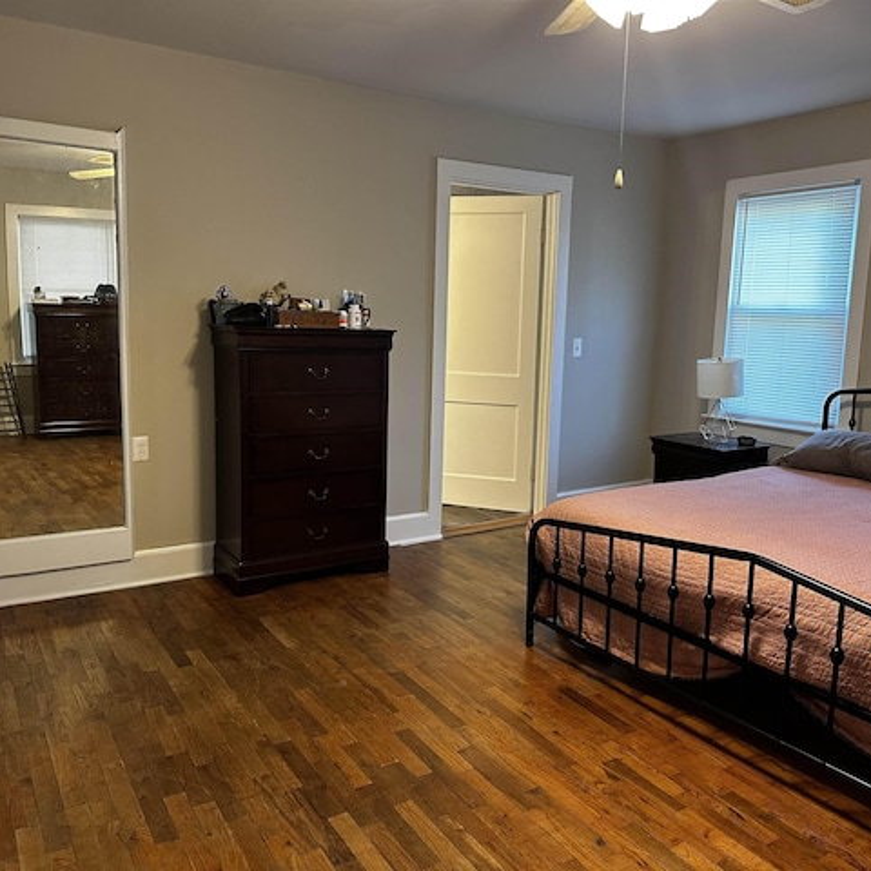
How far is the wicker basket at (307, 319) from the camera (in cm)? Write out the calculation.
Edges: (274, 317), (339, 321)
True size ~ 31.1 cm
Size in pixels = sqrt((339 - 274)**2 + (321 - 317)**2) = 65 px
Focal length ~ 820 px
Depth = focal length * true size / size in pixels = 820 * 31.1 / 65 = 392.3 cm
